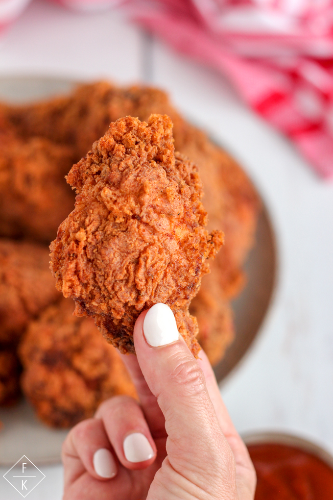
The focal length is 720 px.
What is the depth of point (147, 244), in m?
0.26
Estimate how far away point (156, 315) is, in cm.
25.9
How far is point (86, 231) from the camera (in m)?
0.26
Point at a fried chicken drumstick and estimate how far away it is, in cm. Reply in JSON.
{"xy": [134, 230], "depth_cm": 25.9}
